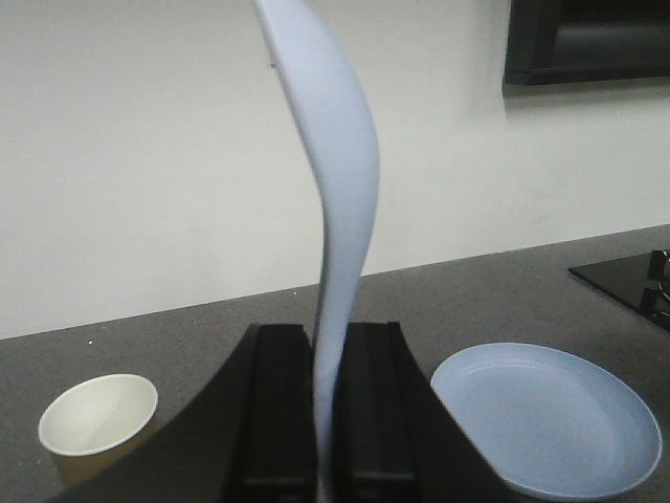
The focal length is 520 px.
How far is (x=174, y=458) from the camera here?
0.228ft

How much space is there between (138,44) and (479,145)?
544 millimetres

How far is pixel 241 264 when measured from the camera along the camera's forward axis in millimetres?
815

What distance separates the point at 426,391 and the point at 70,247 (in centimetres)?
73.8

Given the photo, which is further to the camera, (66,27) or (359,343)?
(66,27)

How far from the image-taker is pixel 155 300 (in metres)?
0.79

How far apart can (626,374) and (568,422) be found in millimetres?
141

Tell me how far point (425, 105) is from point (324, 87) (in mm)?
765

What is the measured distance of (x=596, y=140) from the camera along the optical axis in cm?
93.2

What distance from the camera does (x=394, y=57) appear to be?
775mm

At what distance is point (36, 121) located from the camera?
0.66 m

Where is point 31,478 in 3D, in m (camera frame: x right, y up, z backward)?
(-0.286, -0.244, -0.515)

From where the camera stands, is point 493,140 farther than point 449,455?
Yes

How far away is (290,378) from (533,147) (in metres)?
0.90

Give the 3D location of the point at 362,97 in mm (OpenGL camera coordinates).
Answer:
(7, 24, -96)

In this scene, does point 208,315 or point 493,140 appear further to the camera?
point 493,140

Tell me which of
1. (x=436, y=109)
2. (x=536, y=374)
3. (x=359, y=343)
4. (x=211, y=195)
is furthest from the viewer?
(x=436, y=109)

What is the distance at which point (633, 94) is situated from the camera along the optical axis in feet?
3.02

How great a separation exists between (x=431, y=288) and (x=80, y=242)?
53.1cm

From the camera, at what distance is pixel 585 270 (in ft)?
2.85

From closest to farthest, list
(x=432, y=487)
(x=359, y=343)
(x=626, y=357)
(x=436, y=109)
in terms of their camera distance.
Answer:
(x=432, y=487), (x=359, y=343), (x=626, y=357), (x=436, y=109)

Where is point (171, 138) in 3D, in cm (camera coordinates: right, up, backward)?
(-21.0, 12.7, -72.1)

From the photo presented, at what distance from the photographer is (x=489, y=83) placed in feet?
2.73
